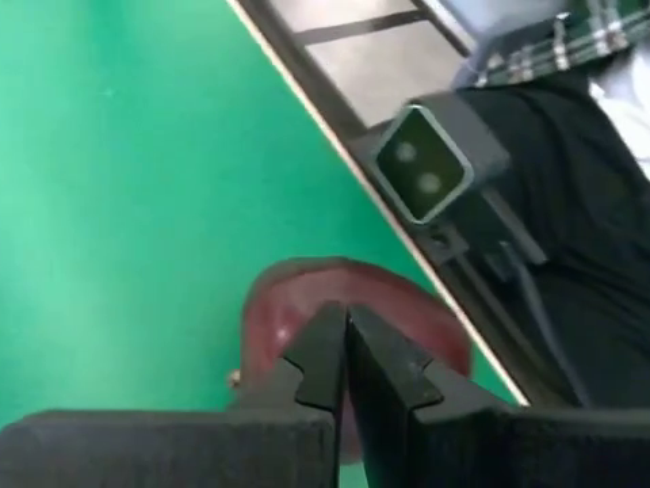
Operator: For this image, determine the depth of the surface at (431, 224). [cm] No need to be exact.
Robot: ~20 cm.
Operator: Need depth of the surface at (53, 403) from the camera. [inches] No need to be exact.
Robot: ~5 in.
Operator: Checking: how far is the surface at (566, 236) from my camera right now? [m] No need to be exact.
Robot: ~0.49 m.
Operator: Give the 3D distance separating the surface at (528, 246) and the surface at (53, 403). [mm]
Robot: ~187 mm.
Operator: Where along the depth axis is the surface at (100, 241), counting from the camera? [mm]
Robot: ~168 mm.
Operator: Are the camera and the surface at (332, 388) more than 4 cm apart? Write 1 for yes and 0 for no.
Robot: 1
